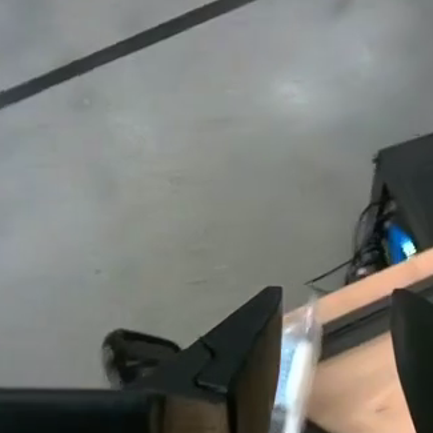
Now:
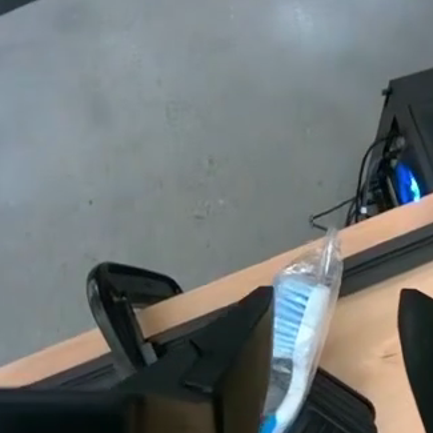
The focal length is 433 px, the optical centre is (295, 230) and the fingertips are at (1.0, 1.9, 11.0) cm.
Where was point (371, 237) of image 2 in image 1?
[365, 296]
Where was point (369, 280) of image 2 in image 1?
[363, 336]
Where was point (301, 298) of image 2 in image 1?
[292, 353]
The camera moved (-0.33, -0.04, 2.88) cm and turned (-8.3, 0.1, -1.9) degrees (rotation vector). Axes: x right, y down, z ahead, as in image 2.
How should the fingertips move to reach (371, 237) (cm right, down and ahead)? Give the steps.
In image 1: (365, 296)
Lens distortion: small
Without the rotation = (365, 296) rotated by (8.3, -0.1, 1.9) degrees = (362, 235)
Shift in x = 362 − 371 = -9 px, too small to triangulate
Estimated depth ≈ 26.0 cm
Right of the camera = (x − centre x) × depth ÷ focal length = (371 − 295) × 26.0 ÷ 433 = 4.6 cm
Down from the camera = (y − centre y) × depth ÷ focal length = (237 − 230) × 26.0 ÷ 433 = 0.4 cm
Offset = (right, down, depth) − fingertips = (4.6, 0.4, 26.0) − (1.0, 1.9, 11.0) = (3.6, -1.5, 15.0) cm
Would the fingertips close on that exact spot? no
